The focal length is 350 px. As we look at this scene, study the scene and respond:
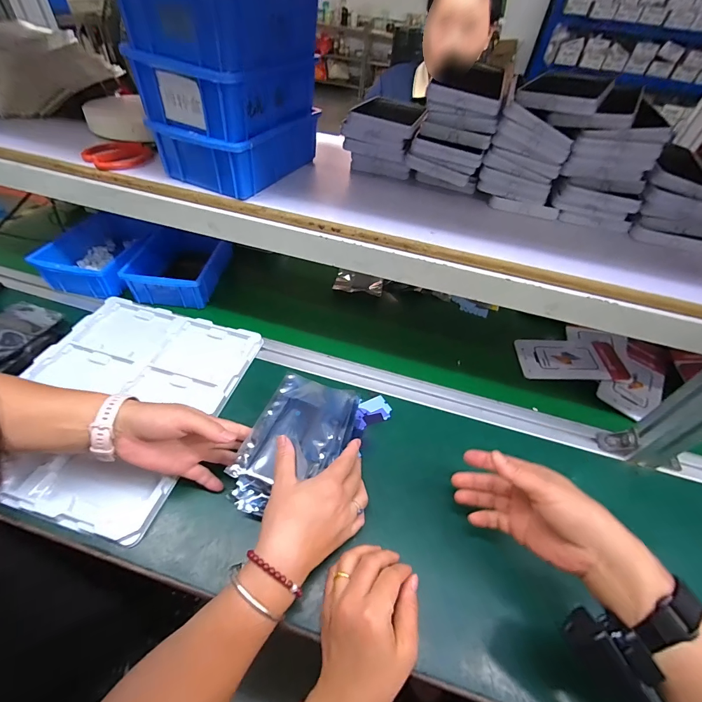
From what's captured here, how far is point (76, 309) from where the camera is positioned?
0.581 metres

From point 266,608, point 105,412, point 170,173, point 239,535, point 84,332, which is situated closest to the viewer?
point 266,608

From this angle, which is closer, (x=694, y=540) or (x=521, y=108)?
(x=521, y=108)

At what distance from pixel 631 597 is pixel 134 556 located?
1.479 feet

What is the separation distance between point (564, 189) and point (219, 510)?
56.5 centimetres

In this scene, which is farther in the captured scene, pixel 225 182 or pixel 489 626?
pixel 225 182

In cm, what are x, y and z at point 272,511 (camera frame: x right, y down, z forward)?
(-7.4, 15.1, 33.5)

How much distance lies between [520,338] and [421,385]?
0.734 feet

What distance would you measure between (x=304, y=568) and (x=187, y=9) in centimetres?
49.9

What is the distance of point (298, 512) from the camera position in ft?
1.077

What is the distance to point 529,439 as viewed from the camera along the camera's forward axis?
0.493m

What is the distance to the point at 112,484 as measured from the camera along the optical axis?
0.402 metres

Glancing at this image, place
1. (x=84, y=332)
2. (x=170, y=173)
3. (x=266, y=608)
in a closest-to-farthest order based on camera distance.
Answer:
1. (x=266, y=608)
2. (x=170, y=173)
3. (x=84, y=332)

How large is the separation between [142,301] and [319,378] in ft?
1.112

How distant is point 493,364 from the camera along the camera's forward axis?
0.601 metres

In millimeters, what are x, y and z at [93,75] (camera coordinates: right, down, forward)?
(-406, -434, 560)

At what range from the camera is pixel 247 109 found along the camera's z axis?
37.2cm

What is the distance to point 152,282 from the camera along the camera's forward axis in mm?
588

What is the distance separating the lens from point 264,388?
50.8 centimetres

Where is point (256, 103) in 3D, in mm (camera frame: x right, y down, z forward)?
(-102, -268, 385)

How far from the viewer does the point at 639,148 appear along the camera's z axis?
395 millimetres

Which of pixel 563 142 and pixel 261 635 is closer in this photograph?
pixel 261 635

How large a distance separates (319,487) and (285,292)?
1.433 feet
